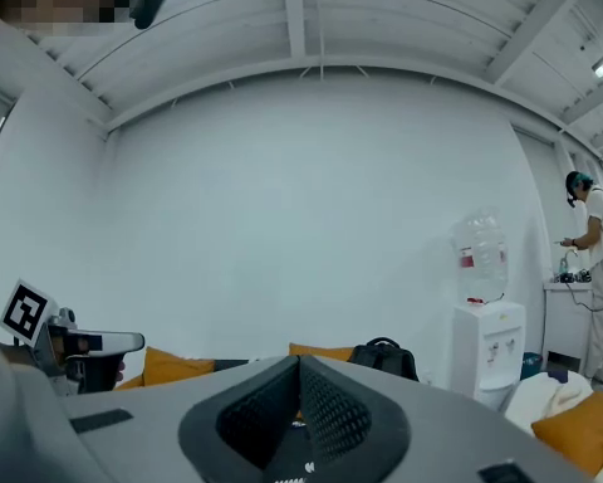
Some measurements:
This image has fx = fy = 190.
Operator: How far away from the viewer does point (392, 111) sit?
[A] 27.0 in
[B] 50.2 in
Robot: [B] 50.2 in
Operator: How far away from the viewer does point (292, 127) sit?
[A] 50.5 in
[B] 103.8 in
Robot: [A] 50.5 in
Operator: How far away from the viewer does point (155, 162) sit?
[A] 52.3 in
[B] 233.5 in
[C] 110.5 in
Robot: [A] 52.3 in
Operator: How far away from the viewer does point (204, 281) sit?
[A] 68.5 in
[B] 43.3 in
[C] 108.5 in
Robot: [B] 43.3 in
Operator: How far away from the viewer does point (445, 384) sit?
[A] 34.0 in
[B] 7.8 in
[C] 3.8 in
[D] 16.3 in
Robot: [A] 34.0 in
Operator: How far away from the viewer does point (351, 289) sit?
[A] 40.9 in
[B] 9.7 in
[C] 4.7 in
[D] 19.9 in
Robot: [A] 40.9 in
